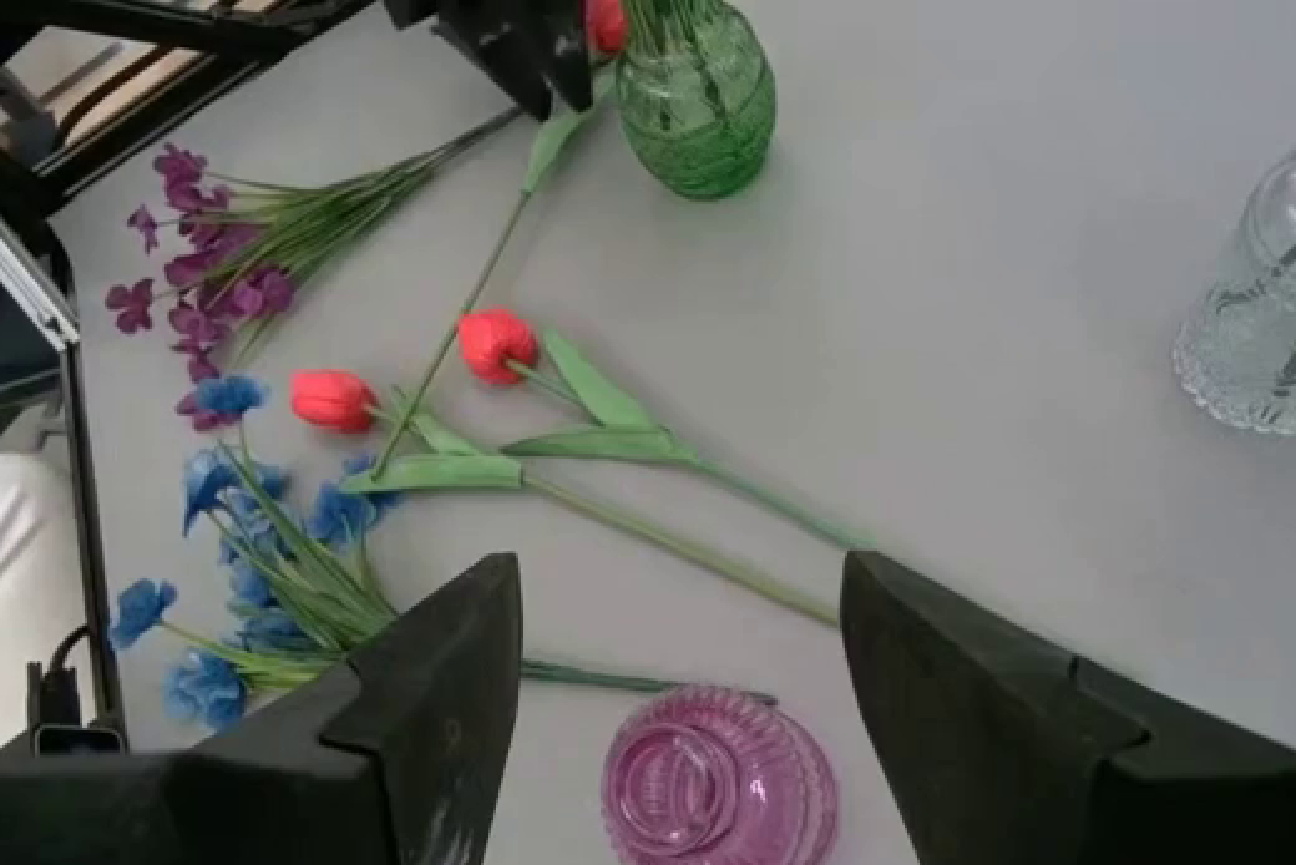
Please give distance of the purple bloom at (x=130, y=300) from the thin green stem at (x=694, y=552). (in cm)
Answer: ~36.8 cm
Please give distance of the green vase at (x=694, y=78) from the red tulip at (x=494, y=335). (in cm)
Answer: ~15.0 cm
Checking: how far is the purple bloom at (x=130, y=300) from my camera right now, in cm?
Answer: ~47.3 cm
open gripper how much for the red tulip at (x=494, y=335), in cm?
Answer: ~3.7 cm
